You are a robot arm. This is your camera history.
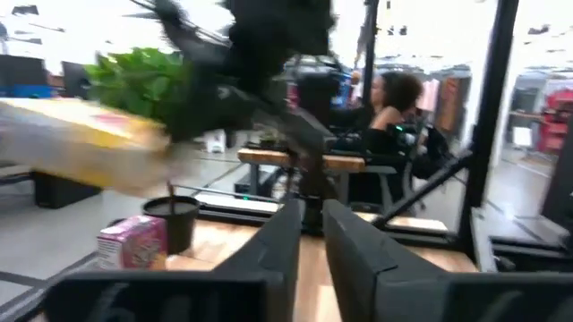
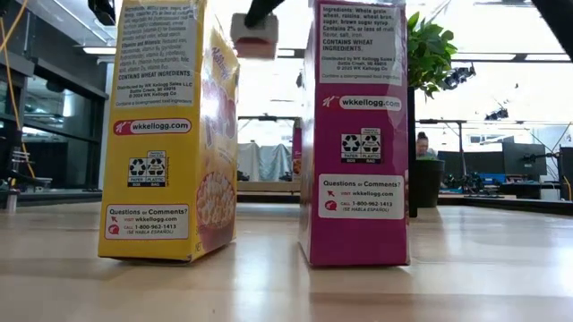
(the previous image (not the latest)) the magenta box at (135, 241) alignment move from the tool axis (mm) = left 197; down 153
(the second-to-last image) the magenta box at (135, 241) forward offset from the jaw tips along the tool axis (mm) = 198
